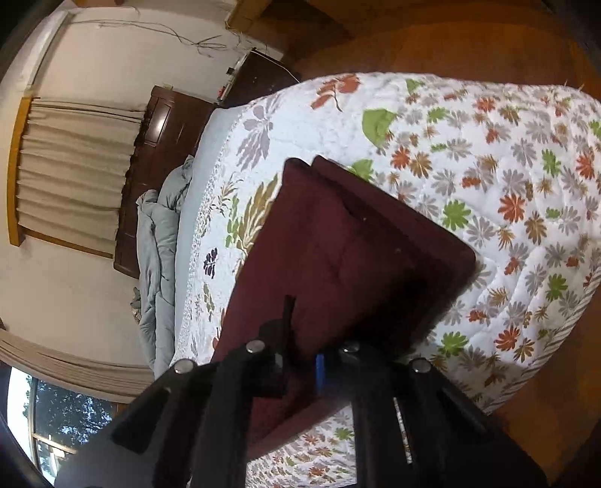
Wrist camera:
- What's nearer the camera in this picture, point [244, 163] or point [206, 128]?
- Point [244, 163].
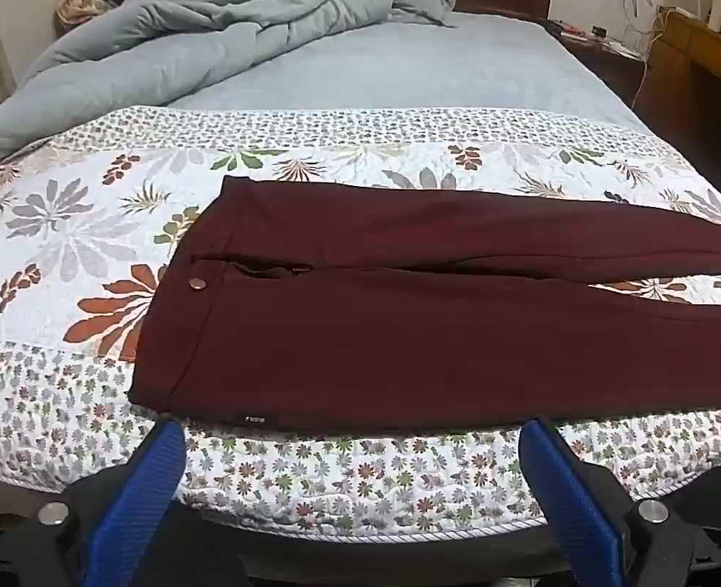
- What's nearer the camera in this picture, point [328, 48] or point [450, 535]?
- Point [450, 535].
